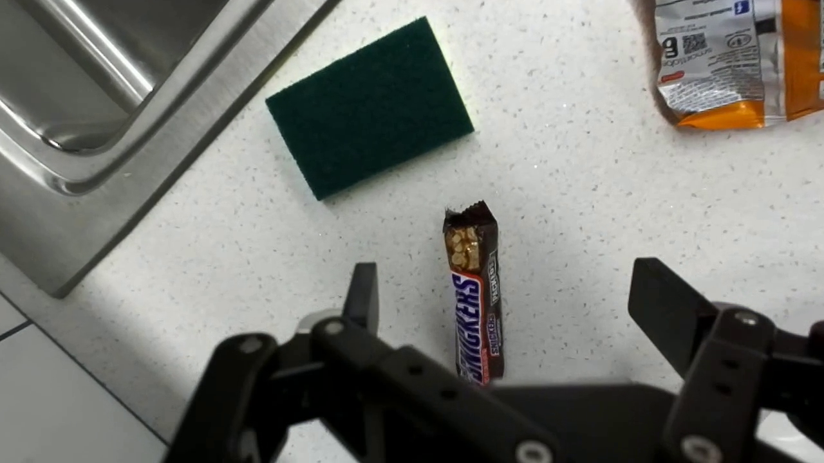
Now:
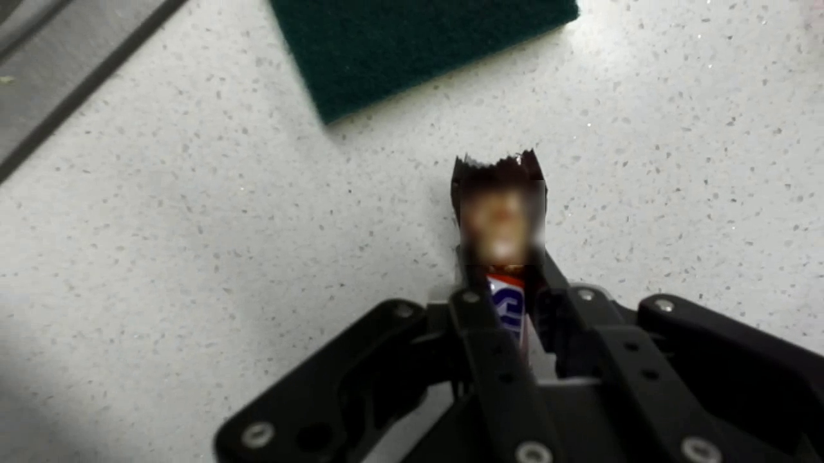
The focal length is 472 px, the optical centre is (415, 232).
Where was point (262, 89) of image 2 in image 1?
[280, 174]
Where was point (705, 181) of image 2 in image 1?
[580, 228]
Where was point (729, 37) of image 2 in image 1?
[587, 132]
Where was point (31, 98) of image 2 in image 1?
[142, 185]
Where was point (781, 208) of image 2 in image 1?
[636, 246]
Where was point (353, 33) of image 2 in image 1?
[331, 145]
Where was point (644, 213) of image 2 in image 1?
[538, 250]
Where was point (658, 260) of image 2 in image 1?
[551, 281]
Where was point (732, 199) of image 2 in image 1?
[601, 240]
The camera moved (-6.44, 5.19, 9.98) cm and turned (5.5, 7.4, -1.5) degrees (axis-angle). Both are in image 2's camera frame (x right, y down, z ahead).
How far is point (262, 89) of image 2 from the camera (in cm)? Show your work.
In image 1: (280, 174)
Lens distortion: small
Corrected for the turn = (280, 174) rotated by (-5.5, -7.4, 1.5) degrees = (214, 214)
Parallax in y = 214 - 89 = 125 px
Pixels from centre = 214 - 232 = -18 px
Depth = (focal length × move down - pixels from centre × move ahead) / parallax = (472 × 5.19 - (-18) × 9.98) / 125 = (2449.68 - (-179.64)) / 125 = 2629.32 / 125 = 21.0 cm
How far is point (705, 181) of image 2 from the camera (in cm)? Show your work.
In image 1: (580, 228)
Lens distortion: small
Corrected for the turn = (580, 228) rotated by (-5.5, -7.4, 1.5) degrees = (514, 276)
Parallax in x = 514 - 705 = -191 px
Pixels from centre = 514 - 415 = 99 px
Depth = (focal length × move right - pixels from centre × move ahead) / parallax = (472 × (-6.44) - 99 × 9.98) / (-191) = (-3039.68 - 988.02) / (-191) = -4027.7 / (-191) = 21.1 cm
